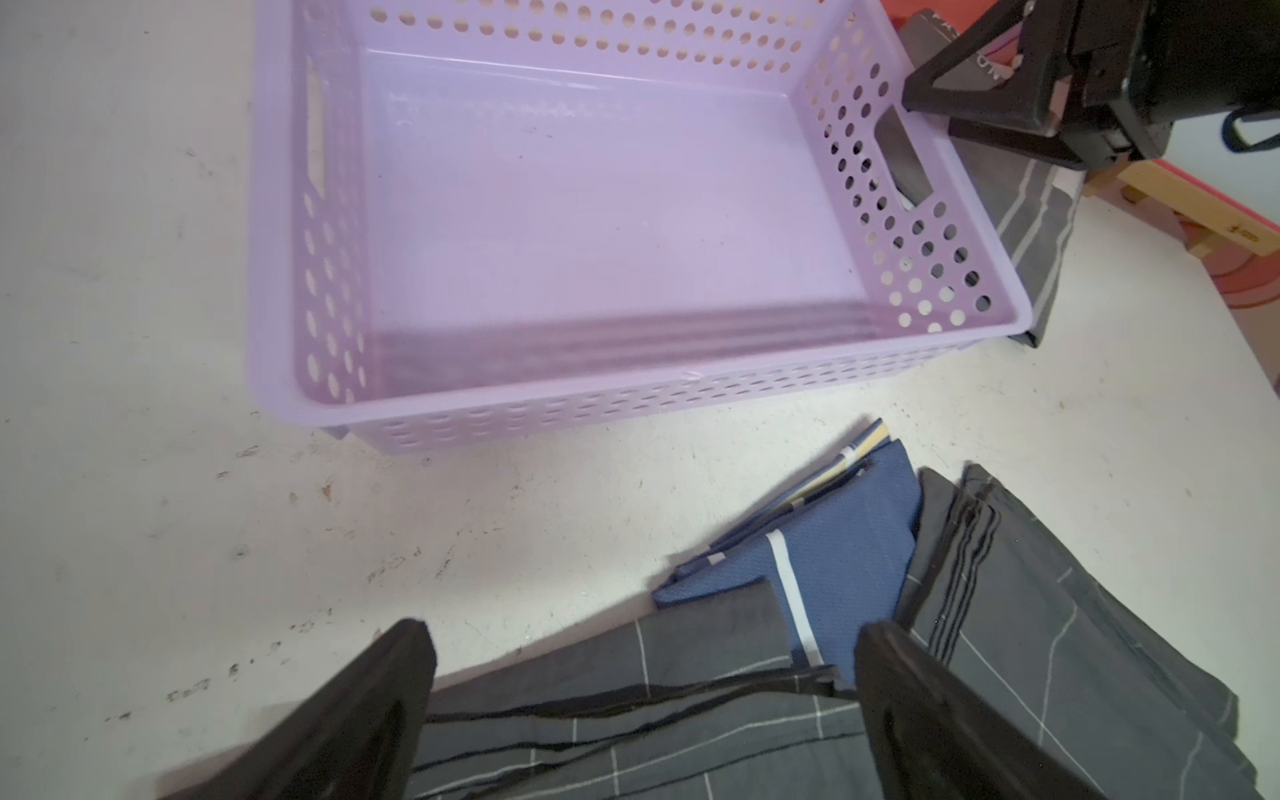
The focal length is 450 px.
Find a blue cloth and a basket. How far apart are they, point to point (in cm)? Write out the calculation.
Blue cloth: pixel (851, 543), depth ≈ 24.4 cm
Basket: pixel (589, 215), depth ≈ 27.4 cm
Gap in the image plane ≈ 23.1 cm
Depth gap = 27.4 - 24.4 = 3.0 cm
Total distance = sqrt(gap in the image plane^2 + depth gap^2) = sqrt(23.1^2 + 3.0^2) = 23.3 cm
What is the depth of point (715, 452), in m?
0.247
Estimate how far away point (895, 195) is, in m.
0.289
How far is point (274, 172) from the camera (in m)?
0.145
